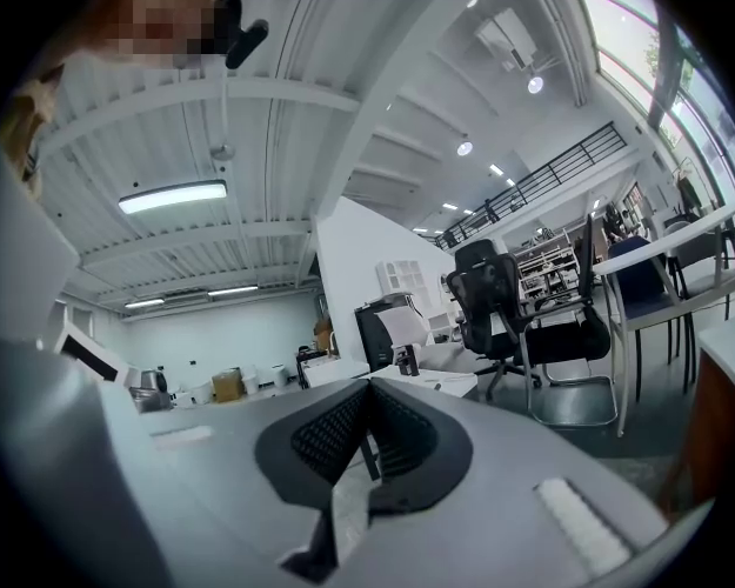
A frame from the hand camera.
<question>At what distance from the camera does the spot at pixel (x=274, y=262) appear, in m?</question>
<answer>3.670 m</answer>
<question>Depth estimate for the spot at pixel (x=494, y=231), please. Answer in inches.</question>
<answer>177.4 in</answer>
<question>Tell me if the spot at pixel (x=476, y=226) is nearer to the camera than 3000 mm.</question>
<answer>Nope</answer>
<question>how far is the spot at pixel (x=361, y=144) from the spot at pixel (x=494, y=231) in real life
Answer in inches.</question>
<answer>198.8 in</answer>
